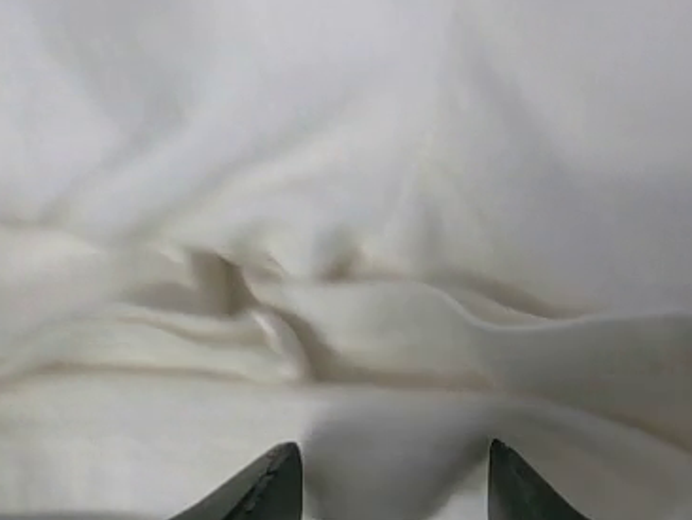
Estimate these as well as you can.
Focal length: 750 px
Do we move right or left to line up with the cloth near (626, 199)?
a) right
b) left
a)
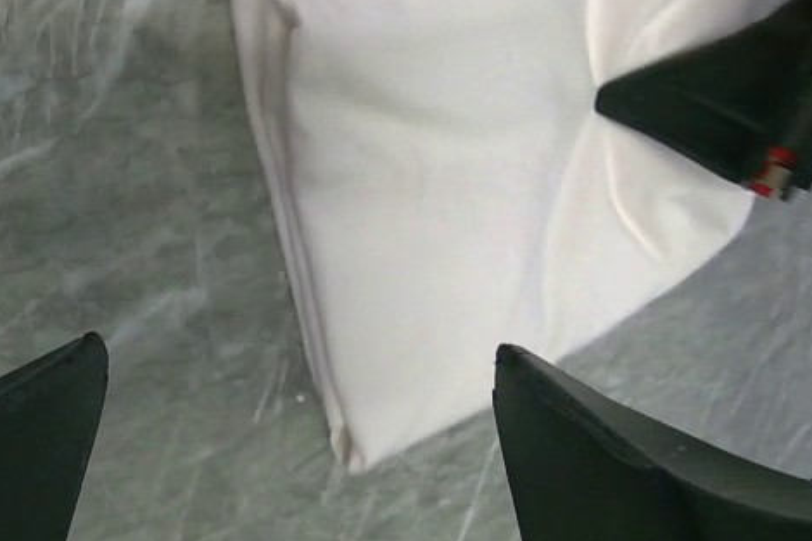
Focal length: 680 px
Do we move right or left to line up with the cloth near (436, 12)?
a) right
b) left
a)
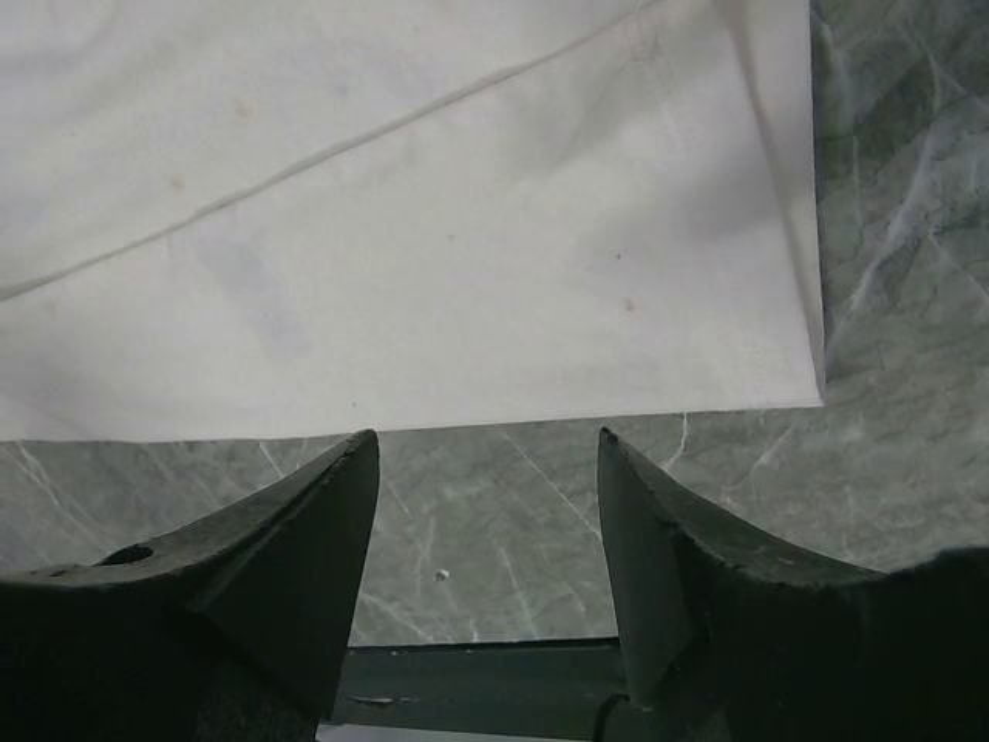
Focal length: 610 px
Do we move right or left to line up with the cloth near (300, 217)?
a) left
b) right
a)
